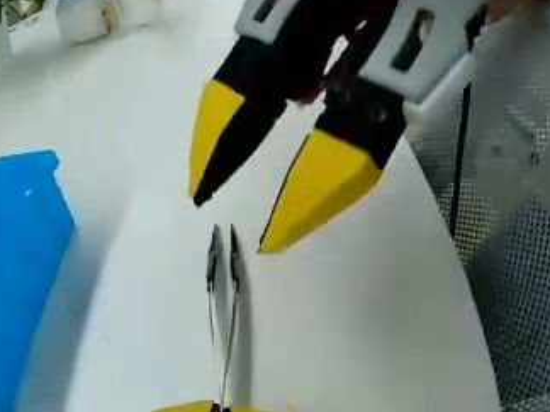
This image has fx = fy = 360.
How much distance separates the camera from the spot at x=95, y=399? 0.125 metres
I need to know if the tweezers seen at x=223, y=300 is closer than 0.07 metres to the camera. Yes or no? no
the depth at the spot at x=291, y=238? 0.121 metres
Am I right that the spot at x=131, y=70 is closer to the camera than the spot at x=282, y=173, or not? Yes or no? no
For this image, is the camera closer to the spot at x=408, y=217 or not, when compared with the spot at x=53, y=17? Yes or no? yes
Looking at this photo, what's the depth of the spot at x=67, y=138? 0.283 metres
